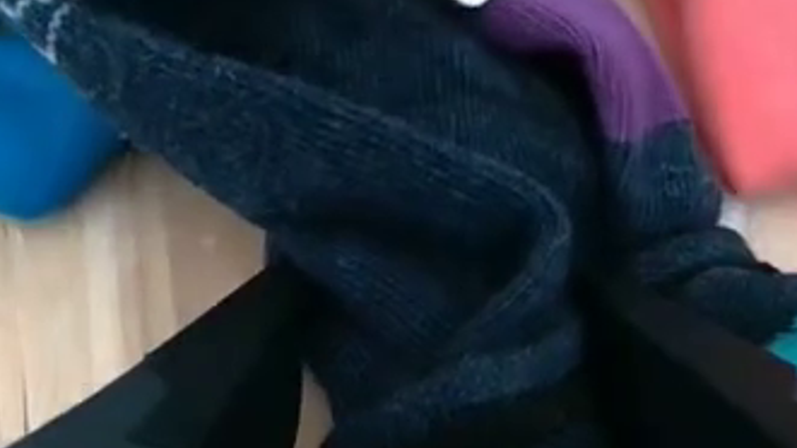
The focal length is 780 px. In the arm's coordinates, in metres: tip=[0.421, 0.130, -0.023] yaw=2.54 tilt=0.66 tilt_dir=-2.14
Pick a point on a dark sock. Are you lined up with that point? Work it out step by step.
Dark sock: pixel (417, 186)
Spot straight below the gripper: (452, 301)
Error right in the picture ≈ -0.006 m
Error up in the picture ≈ 0.010 m
Picture right, in the arm's axes = (cos(yaw), sin(yaw)) = (cos(2.54), sin(2.54)) = (-0.824, 0.566)
Picture up, in the arm's axes = (-sin(yaw), cos(yaw)) = (-0.566, -0.824)
Move = error right × picture right + error up × picture up = -0.006 × (-0.824, 0.566) + 0.010 × (-0.566, -0.824) = (-0.001, -0.012) m
New position = tip + move = (0.421, 0.130) + (-0.001, -0.012) = (0.420, 0.118) m
Length of the move = √((-0.001)² + (-0.012)²) = 0.012 m
Lined up (within 0.02 m)? 0.012 < 0.02, so yes
